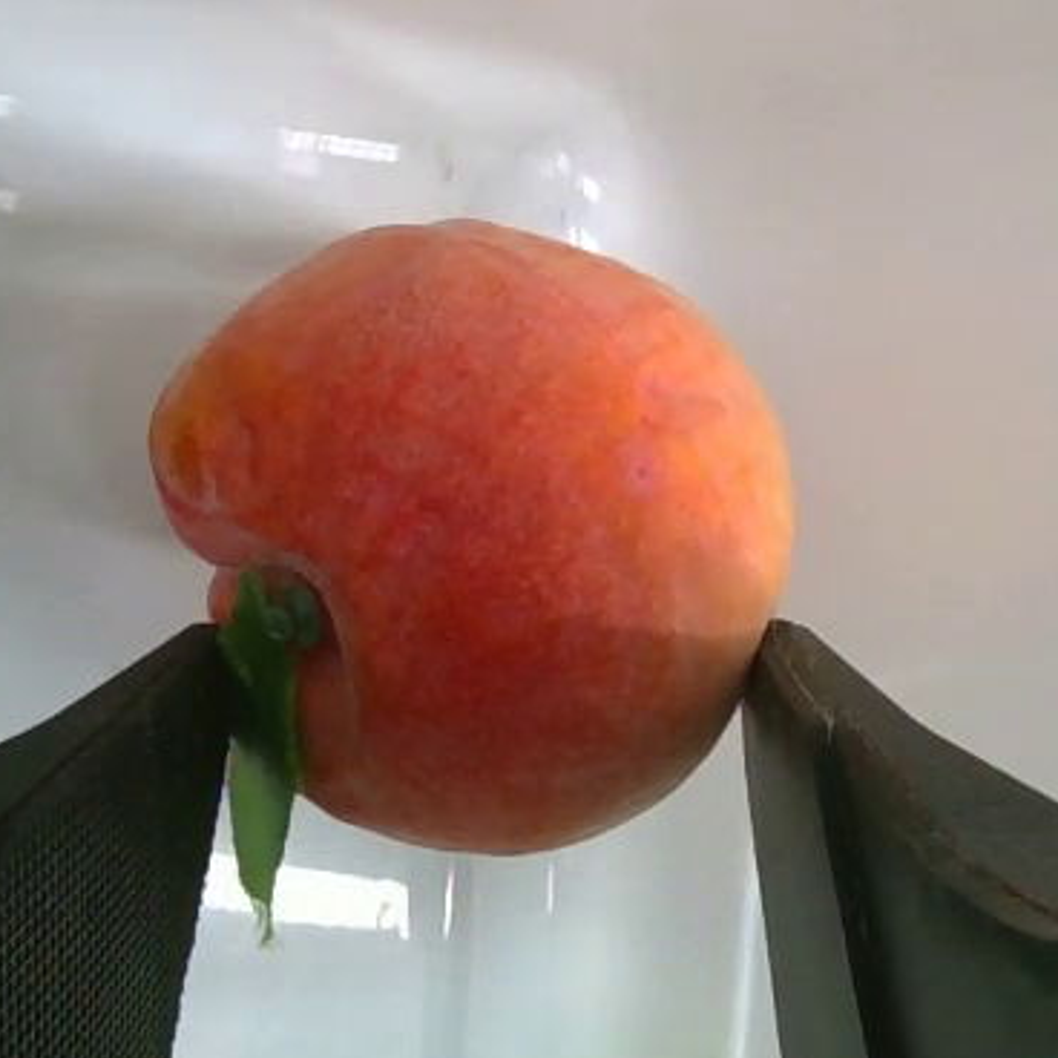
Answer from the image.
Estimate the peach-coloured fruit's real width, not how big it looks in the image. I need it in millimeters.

50 millimeters

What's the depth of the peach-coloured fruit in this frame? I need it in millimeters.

116 millimeters

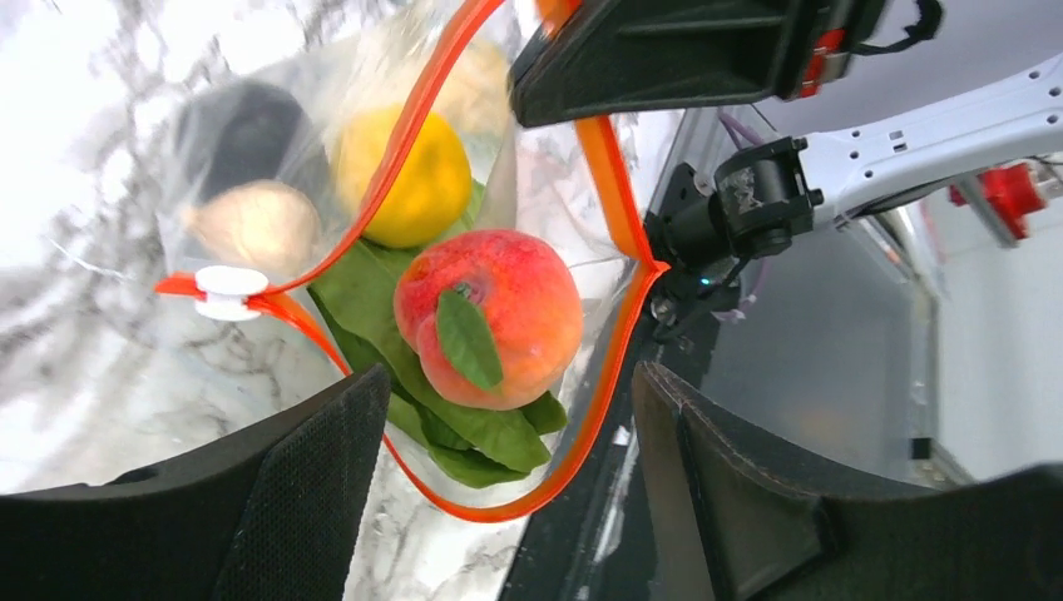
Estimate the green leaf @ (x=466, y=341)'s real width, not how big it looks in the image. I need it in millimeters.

18 millimeters

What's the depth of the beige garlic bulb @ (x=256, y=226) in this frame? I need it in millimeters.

212 millimeters

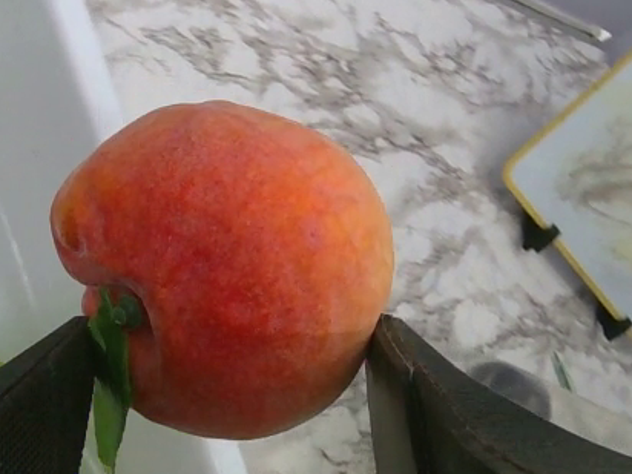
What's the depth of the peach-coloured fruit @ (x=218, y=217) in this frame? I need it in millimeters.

118 millimeters

